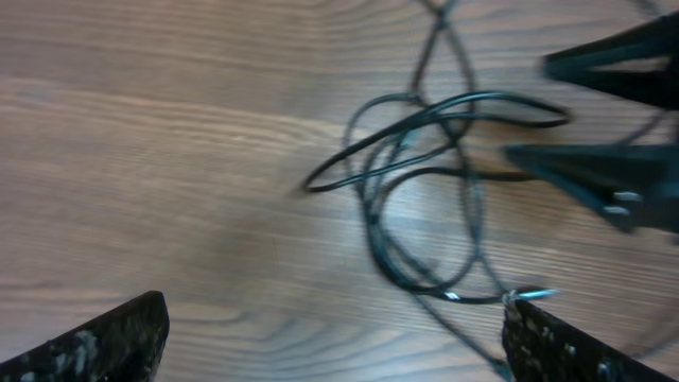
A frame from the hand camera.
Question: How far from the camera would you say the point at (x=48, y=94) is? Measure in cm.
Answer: 29.3 cm.

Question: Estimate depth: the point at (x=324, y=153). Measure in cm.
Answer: 28.8 cm.

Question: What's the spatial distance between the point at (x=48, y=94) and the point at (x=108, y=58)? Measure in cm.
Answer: 6.0 cm.

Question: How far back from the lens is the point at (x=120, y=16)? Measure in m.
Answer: 0.297 m.

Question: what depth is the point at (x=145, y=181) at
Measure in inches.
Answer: 11.3 in.

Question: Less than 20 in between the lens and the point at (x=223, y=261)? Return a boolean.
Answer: True

